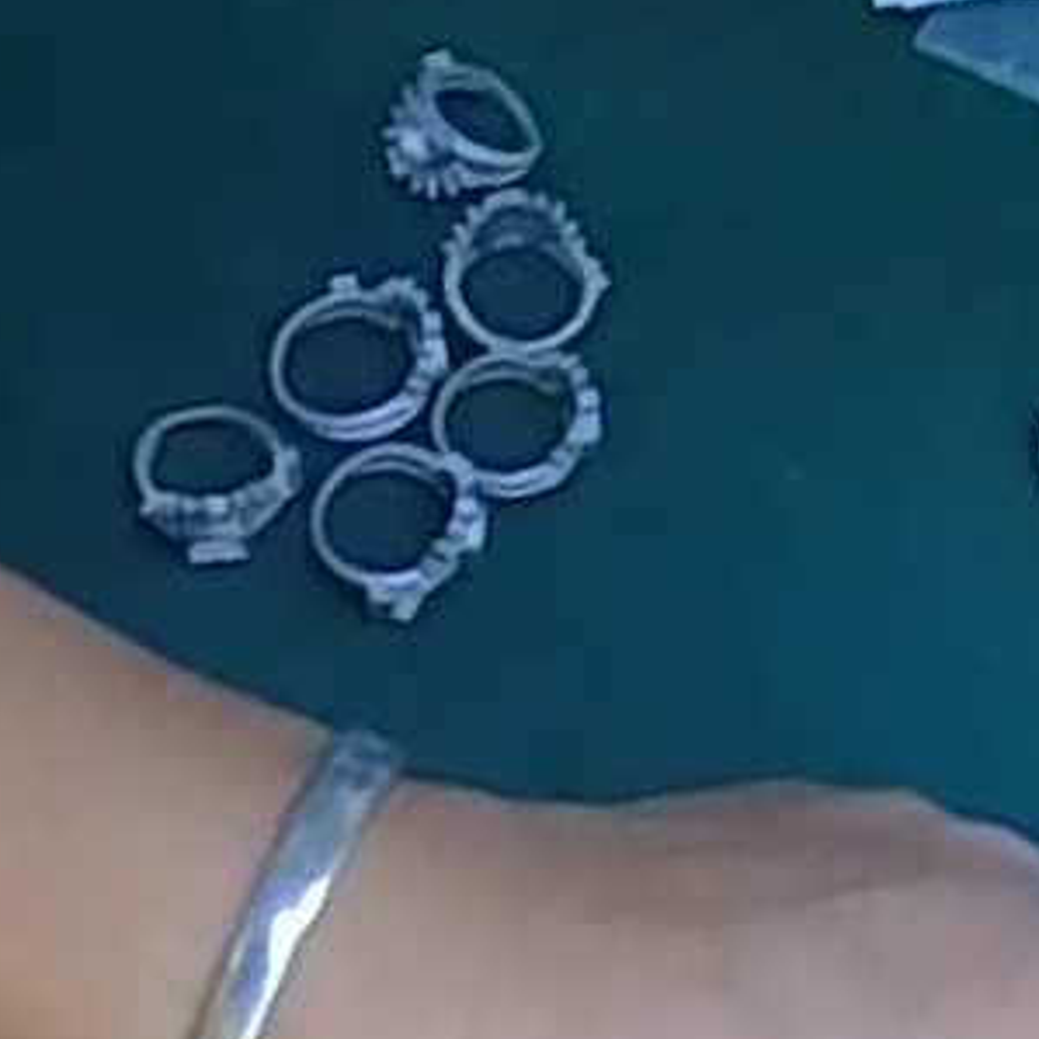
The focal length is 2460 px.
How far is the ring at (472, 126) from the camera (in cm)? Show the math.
Endpoints: (380, 136), (543, 136)
Actual size: about 2.3 cm
Apparent size = 543 - 380 = 163 px
Depth = focal length * actual size / apparent size = 2460 * 2.3 / 163 = 34.7 cm
